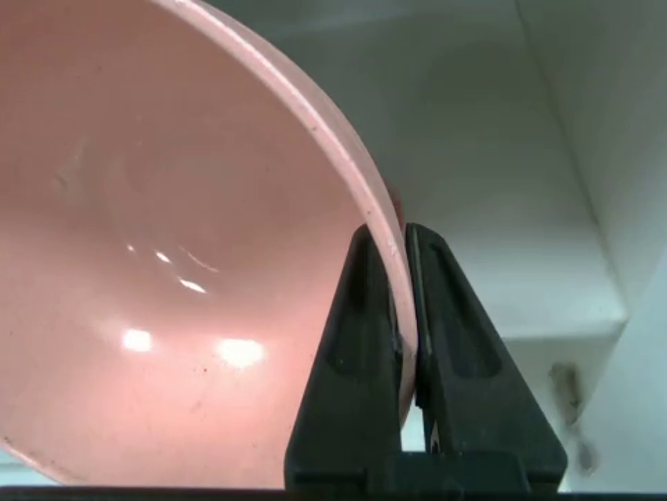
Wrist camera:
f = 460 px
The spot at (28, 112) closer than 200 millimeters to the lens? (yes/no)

Yes

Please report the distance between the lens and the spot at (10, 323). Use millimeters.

152 millimeters, roughly.

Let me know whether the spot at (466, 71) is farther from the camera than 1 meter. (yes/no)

No

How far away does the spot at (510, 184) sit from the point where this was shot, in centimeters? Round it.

That's 42 centimeters.

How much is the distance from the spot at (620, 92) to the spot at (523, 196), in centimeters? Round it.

I'd say 15 centimeters.

